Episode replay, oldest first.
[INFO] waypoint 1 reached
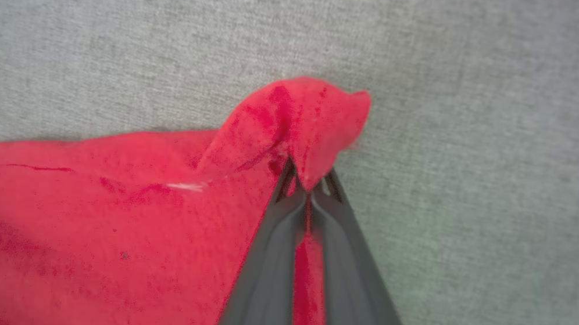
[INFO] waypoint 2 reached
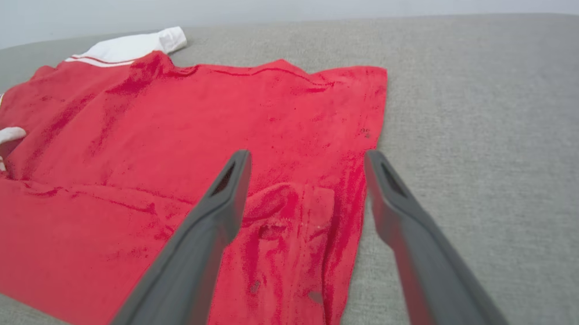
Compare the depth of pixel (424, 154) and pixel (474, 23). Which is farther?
pixel (474, 23)
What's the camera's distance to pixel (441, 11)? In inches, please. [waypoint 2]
18.3 inches
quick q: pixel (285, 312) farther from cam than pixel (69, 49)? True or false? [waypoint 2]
false
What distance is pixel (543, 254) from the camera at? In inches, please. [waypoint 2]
5.8 inches
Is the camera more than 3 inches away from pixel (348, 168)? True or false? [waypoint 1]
true
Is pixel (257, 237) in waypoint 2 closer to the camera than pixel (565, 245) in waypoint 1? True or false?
false
